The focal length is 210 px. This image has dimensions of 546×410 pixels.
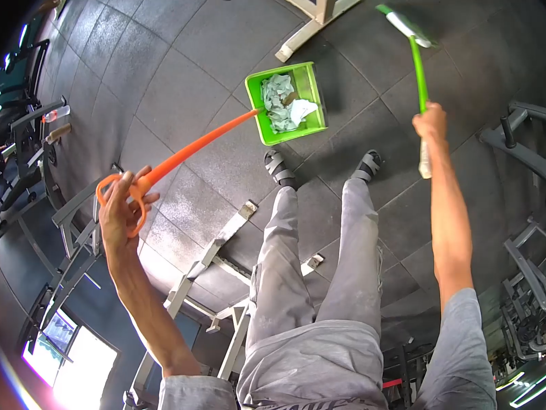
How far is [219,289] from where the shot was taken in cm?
177.2

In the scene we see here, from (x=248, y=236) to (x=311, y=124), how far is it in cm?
80.7

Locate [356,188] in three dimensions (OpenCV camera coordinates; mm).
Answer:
(354, -70, 853)

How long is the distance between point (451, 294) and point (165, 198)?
5.053ft

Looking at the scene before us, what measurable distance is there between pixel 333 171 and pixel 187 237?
3.796 feet

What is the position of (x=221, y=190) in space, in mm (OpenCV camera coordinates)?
(-303, -85, 1228)

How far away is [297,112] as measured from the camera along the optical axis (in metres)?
0.850

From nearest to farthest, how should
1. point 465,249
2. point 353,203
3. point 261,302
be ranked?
point 465,249, point 261,302, point 353,203

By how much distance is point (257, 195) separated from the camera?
1.195m

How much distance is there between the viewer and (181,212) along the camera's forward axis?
4.549 ft

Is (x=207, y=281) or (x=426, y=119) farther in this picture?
(x=207, y=281)

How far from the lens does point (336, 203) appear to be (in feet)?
3.702

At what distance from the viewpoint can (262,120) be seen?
84.7 centimetres

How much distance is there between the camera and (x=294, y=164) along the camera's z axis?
1048 mm

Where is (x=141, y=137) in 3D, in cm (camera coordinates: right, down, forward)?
(-84.5, -42.5, 110.7)

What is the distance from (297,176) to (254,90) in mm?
490

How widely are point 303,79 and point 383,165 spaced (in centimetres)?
56.9

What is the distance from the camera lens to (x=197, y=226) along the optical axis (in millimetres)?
1423

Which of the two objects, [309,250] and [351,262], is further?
[309,250]

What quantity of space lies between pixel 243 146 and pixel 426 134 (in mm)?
879

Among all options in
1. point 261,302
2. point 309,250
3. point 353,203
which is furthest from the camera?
point 309,250

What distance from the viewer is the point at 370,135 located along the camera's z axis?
899mm

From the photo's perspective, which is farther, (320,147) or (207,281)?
(207,281)
